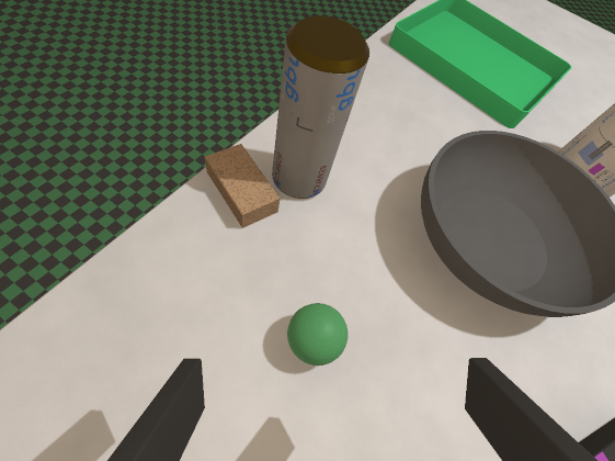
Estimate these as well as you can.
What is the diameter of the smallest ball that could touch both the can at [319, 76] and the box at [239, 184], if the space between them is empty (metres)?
0.012 m
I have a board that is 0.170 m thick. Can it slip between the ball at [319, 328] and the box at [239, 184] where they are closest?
no
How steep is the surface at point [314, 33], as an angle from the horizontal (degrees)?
0 deg
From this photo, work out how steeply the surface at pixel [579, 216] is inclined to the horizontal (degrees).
62 deg
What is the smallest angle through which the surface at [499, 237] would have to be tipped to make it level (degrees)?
0 deg
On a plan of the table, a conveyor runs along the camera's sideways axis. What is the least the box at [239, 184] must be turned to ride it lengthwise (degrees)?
56 deg
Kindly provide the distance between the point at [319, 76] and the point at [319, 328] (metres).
0.155 m
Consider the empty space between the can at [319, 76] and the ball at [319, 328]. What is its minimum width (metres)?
0.107 m
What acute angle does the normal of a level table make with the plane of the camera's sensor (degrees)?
58 deg
